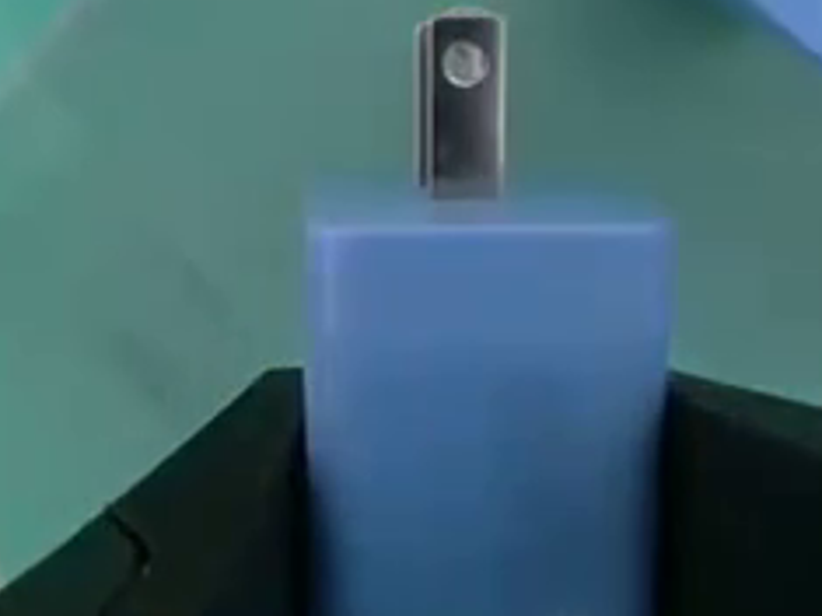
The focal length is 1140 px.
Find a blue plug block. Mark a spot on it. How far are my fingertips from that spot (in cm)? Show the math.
Where the fingertips would meet: at (476, 423), depth ≈ 10.9 cm
Blue plug block: at (491, 302), depth ≈ 8.1 cm
Forward = object depth − fingertip depth = 8.1 − 10.9 = -2.8 cm
Right of the fingertips ≈ -0.2 cm
Down from the fingertips ≈ -1.3 cm
Straight-line distance = √(forward² + right² + down²) = √((-2.8)² + (-0.2)² + (-1.3)²) = 3.1 cm
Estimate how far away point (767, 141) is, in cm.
14.7
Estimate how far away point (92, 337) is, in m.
0.166
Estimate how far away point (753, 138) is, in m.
0.147
